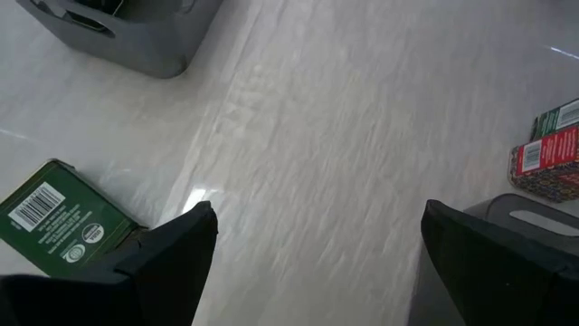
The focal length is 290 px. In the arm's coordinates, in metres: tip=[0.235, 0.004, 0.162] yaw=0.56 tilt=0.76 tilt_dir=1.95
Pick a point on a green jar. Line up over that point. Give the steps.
Green jar: at (59, 217)
Where the gripper would land: (273, 259)
Error right in the image ≈ -0.160 m
Error up in the image ≈ 0.023 m
Image right, in the arm's axes = (cos(yaw), sin(yaw)) = (cos(0.56), sin(0.56)) = (0.847, 0.531)
Image up, in the arm's axes = (-sin(yaw), cos(yaw)) = (-0.531, 0.847)
Move = error right · image right + error up · image up = -0.160 · (0.847, 0.531) + 0.023 · (-0.531, 0.847) = (-0.148, -0.065) m
Target = tip + move = (0.235, 0.004) + (-0.148, -0.065) = (0.087, -0.061) m
Length of the move = √((-0.148)² + (-0.065)²) = 0.162 m
Already lined up (within 0.02 m)? 0.162 ≥ 0.02, so no
